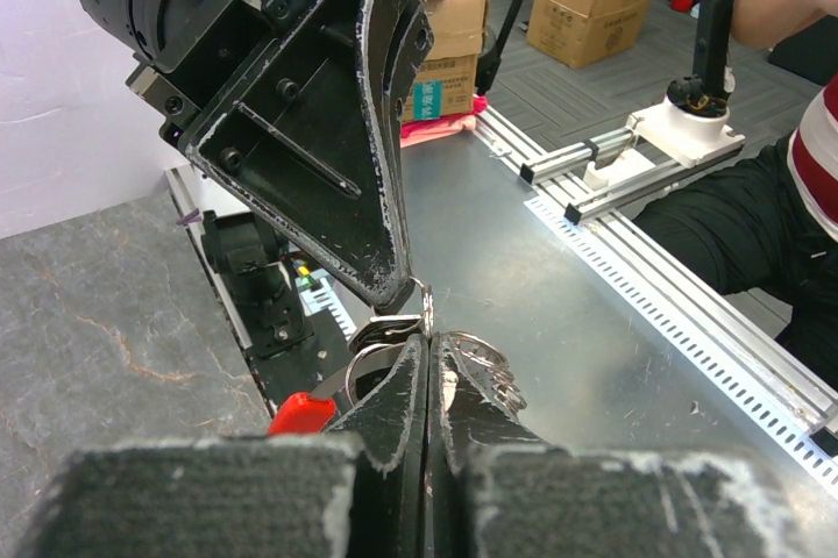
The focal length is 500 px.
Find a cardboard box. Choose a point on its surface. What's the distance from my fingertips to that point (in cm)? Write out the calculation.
Where the fingertips would meet: pixel (428, 343), depth ≈ 14.9 cm
Cardboard box: pixel (582, 29), depth ≈ 270.1 cm
Forward = object depth − fingertip depth = 270.1 − 14.9 = 255.2 cm
Right of the fingertips ≈ 79.8 cm
Down from the fingertips ≈ -137.8 cm
Distance = √(forward² + right² + down²) = √(255.2² + 79.8² + (-137.8)²) = 300.8 cm
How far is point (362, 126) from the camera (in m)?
0.163
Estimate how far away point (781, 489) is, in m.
0.522
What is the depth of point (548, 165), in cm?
83.1
